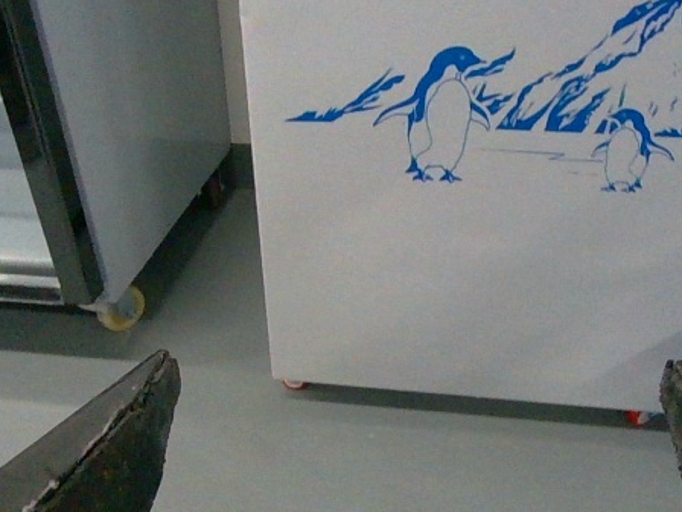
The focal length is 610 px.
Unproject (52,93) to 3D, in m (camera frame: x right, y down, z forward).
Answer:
(-0.293, -0.165, 0.623)

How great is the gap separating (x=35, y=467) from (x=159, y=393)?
22mm

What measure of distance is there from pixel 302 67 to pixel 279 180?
112 mm

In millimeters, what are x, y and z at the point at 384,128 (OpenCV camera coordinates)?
(40, -115, 549)

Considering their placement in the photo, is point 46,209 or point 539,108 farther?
point 46,209

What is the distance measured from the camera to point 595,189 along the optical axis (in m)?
0.546

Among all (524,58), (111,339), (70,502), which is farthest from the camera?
(111,339)

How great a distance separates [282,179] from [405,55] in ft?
0.544

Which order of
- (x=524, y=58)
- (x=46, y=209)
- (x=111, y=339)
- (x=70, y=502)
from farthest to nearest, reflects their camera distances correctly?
(x=111, y=339) → (x=46, y=209) → (x=524, y=58) → (x=70, y=502)

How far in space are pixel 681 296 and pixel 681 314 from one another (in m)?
0.023

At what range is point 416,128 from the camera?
0.544 m

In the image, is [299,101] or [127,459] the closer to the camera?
[127,459]

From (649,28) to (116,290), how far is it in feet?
2.140

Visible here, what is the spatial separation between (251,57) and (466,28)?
0.613 ft

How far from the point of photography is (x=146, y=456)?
0.089 meters

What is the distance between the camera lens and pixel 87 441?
0.077 metres

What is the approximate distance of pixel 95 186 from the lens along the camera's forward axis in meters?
0.707

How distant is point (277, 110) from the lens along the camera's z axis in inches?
21.86

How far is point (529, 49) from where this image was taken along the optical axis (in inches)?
19.52

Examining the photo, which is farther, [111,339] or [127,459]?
[111,339]

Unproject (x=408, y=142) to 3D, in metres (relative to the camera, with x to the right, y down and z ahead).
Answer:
(0.062, -0.104, 0.552)

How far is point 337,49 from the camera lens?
0.521m

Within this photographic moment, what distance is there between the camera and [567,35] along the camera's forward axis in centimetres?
48.6
